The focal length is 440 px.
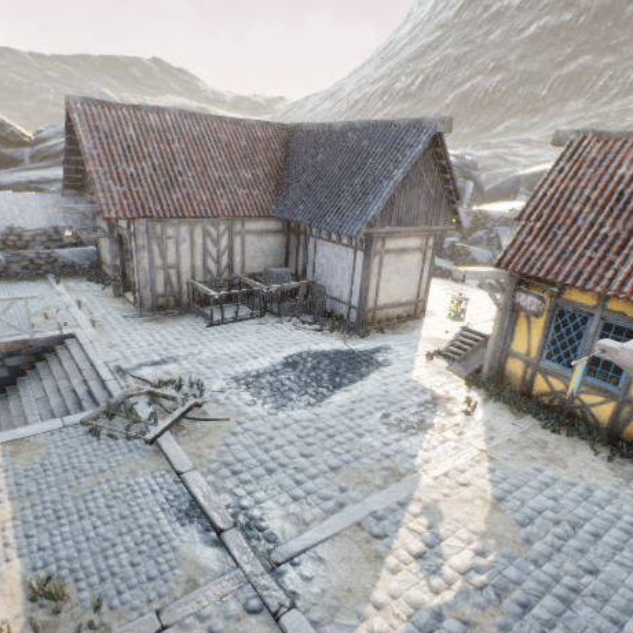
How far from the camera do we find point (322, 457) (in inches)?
300

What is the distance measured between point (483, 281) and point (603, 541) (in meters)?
5.29

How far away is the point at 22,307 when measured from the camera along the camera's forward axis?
1348 cm

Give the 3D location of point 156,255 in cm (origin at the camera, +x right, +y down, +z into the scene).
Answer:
(-482, -181, 1332)

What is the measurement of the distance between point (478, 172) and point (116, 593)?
3416 cm

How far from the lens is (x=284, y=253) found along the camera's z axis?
16.1m

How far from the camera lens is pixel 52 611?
4640 millimetres

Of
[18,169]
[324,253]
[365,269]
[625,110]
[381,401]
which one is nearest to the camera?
[381,401]

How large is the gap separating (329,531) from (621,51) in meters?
104

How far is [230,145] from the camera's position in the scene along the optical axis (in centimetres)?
1578

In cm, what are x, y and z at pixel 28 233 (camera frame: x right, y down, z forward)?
(-1084, -309, 1664)

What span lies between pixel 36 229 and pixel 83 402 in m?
10.6

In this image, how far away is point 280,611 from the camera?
481 cm

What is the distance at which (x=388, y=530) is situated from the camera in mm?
6147

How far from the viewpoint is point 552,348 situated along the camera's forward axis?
371 inches

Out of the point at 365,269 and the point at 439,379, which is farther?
the point at 365,269

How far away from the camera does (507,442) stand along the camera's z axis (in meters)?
8.49

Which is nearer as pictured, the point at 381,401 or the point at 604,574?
the point at 604,574

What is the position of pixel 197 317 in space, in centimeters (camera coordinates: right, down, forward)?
(-367, 5, 1356)

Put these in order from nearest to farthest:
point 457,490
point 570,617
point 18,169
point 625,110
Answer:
point 570,617
point 457,490
point 18,169
point 625,110

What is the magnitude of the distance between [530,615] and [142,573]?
15.4 ft

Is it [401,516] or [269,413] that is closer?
[401,516]

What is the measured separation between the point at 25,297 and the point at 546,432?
12535 mm
